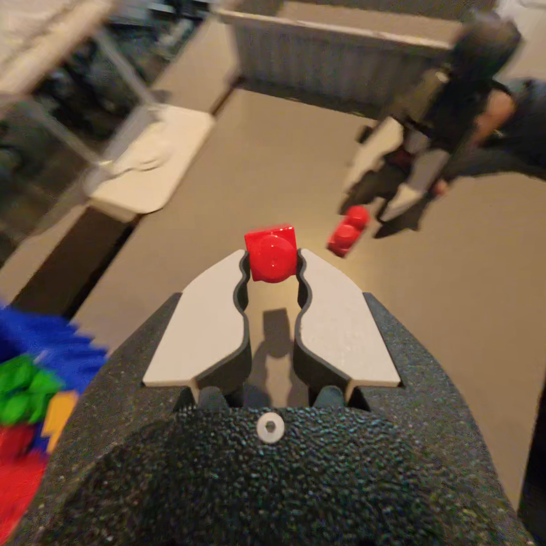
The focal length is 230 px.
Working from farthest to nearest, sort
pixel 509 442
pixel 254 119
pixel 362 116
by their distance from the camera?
pixel 254 119 > pixel 362 116 > pixel 509 442

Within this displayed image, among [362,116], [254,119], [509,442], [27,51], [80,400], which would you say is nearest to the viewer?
[80,400]

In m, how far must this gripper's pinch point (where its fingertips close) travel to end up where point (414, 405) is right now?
0.103

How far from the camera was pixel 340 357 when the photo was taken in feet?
0.223

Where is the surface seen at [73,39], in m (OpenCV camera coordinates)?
(-0.256, -0.300, 0.294)

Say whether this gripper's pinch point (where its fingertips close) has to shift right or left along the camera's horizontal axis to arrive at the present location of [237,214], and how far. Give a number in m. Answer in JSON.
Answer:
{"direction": "left", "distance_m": 0.056}

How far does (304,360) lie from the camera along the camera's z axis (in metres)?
0.070

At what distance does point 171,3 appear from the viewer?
1770 millimetres

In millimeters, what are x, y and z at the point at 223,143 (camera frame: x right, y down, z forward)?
(-90, -235, 416)

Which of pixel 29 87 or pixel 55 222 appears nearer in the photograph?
pixel 29 87

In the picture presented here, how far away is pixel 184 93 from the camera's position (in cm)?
46.7

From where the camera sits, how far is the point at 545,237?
30.4 cm

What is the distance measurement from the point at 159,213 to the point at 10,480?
36.8 centimetres

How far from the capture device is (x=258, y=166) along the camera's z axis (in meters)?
0.392

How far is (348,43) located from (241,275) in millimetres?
415

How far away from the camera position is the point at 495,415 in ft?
0.832

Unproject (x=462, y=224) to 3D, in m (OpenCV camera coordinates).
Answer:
(0.267, -0.069, 0.322)

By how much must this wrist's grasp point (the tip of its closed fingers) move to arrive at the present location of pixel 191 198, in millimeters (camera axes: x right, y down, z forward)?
(-137, -114, 245)

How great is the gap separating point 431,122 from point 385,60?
0.170 meters

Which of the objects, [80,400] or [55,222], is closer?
[80,400]

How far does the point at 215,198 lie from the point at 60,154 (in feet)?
6.215

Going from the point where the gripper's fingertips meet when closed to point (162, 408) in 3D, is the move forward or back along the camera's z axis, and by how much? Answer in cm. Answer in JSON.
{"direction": "back", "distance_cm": 8.7}

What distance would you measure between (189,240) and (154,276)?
7.6 cm

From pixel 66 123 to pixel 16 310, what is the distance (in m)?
1.953

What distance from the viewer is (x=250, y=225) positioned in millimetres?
360

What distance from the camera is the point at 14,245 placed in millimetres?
1347

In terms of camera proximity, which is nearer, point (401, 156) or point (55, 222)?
point (401, 156)
